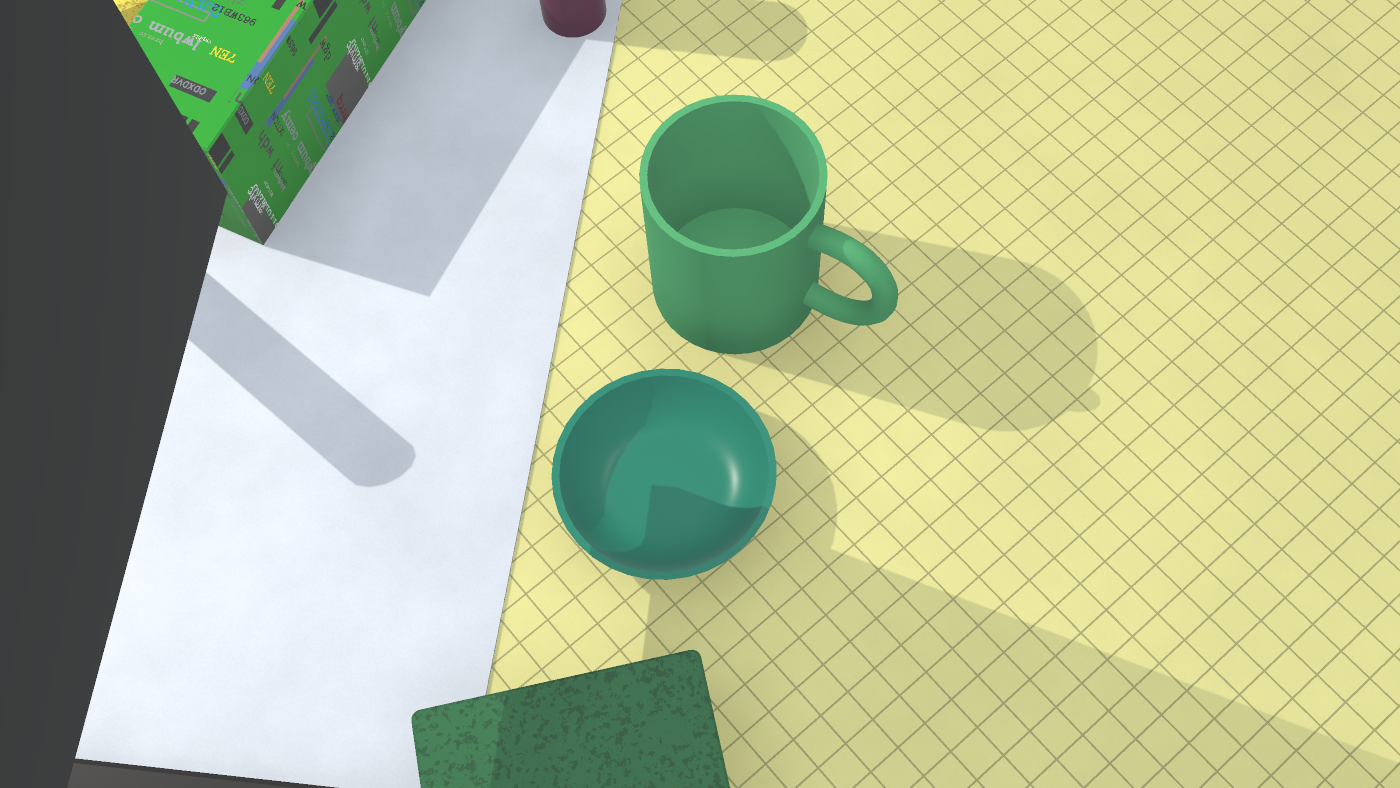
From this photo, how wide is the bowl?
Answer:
9 centimeters
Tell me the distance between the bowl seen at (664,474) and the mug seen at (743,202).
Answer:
12 centimeters
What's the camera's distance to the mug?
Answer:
65 centimeters
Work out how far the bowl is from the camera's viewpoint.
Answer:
61 centimeters
